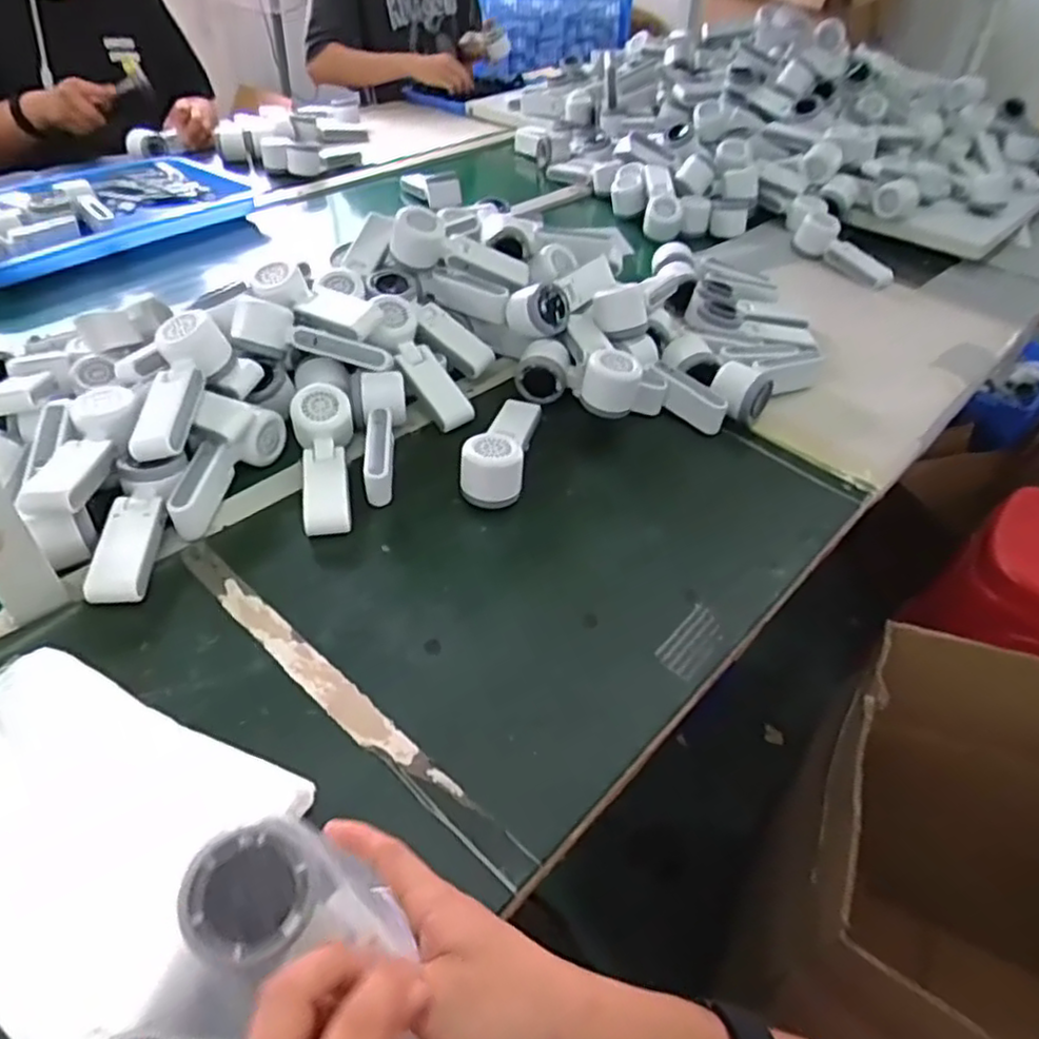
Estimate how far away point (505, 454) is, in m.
0.70
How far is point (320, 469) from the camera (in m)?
0.67
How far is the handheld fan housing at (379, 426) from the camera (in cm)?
72.3
